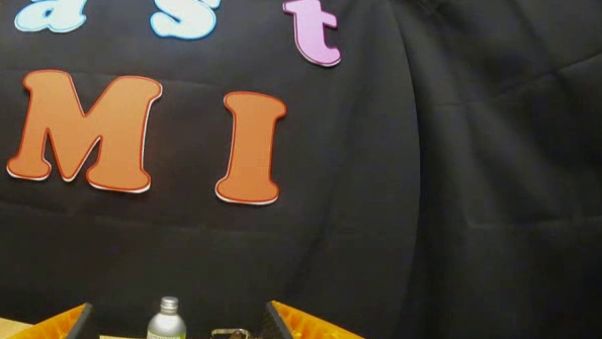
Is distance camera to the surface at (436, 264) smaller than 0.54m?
No

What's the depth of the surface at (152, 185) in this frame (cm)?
Roughly 70.2cm.

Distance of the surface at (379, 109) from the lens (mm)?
Depth: 960mm.

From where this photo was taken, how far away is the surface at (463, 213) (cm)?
It's roughly 84.9cm from the lens.

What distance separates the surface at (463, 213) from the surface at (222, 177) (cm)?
My estimate is 66.9cm.

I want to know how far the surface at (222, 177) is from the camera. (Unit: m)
I'd estimate 0.767m.

